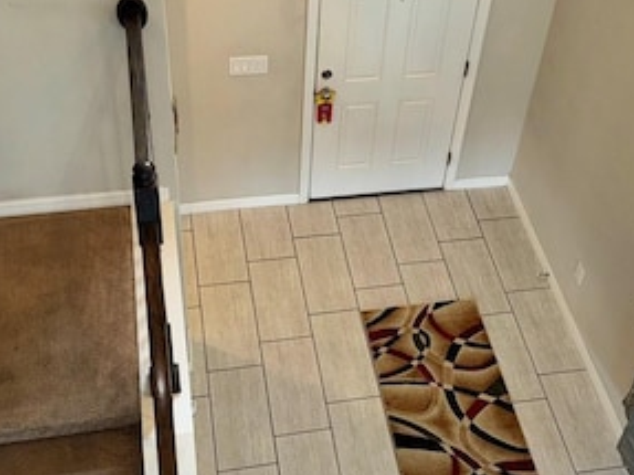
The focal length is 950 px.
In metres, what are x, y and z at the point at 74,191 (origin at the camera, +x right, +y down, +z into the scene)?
(-0.97, -0.19, 3.88)

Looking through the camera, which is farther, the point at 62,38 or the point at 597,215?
the point at 597,215

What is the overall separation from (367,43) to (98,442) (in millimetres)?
2793

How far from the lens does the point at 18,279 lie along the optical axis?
371 cm

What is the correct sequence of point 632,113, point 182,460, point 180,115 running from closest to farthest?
1. point 182,460
2. point 632,113
3. point 180,115

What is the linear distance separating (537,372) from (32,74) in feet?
10.3

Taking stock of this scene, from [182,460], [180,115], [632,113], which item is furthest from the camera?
[180,115]

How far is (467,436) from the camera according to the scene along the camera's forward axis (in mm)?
4926

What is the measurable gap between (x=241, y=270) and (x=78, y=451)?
7.61 ft

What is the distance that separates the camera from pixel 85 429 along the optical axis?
11.3 ft

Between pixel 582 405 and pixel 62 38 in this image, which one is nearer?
pixel 62 38

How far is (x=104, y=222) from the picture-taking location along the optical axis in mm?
3902

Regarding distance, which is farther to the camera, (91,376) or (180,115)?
(180,115)

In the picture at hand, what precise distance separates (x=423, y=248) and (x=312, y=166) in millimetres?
850

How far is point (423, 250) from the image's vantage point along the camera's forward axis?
19.1 feet

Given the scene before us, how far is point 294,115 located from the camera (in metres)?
5.61

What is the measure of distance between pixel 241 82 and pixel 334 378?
172 cm

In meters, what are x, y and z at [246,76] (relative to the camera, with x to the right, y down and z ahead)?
(-0.39, -0.91, 5.32)

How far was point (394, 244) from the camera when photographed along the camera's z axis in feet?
19.2

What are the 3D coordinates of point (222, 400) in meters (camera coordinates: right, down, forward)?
(-0.48, 0.83, 5.00)

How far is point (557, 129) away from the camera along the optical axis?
17.7 feet

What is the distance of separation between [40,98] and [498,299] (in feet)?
9.95

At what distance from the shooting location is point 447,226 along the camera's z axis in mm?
5987
